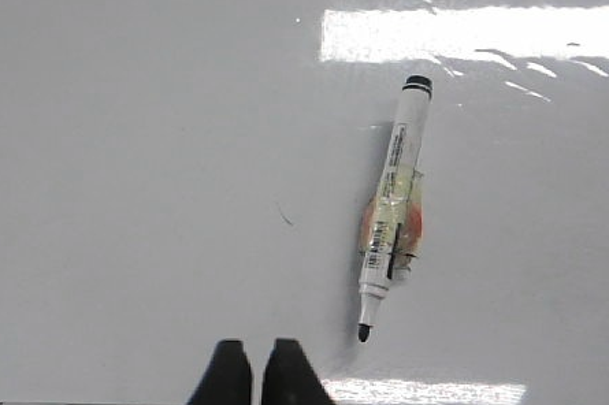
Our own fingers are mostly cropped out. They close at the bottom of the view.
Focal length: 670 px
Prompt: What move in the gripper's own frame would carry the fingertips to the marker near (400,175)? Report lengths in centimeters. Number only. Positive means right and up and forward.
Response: +7.3, -3.5, +21.6

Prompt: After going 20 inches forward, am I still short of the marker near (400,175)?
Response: no

